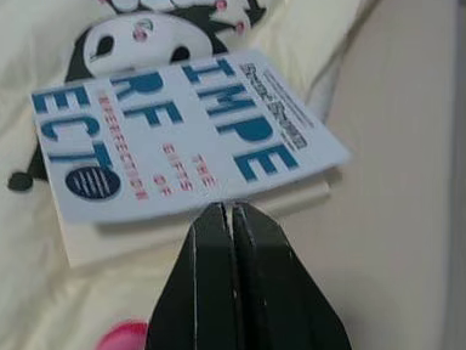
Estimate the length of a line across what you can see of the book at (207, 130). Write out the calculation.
Physical span ~ 19.4 cm
Endpoints: (45, 166), (308, 108)
Apparent span = sqrt((308 - 45)**2 + (166 - 108)**2) = 269 px
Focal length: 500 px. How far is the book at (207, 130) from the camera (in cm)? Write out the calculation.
Distance = focal length * physical span / apparent span = 500 * 19.4 / 269 = 36.1 cm
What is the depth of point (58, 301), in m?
0.314
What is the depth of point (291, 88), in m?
0.401
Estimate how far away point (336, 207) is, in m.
0.386
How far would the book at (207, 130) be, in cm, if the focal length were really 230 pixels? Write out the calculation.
Distance = focal length * physical span / apparent span = 230 * 19.4 / 269 = 16.6 cm
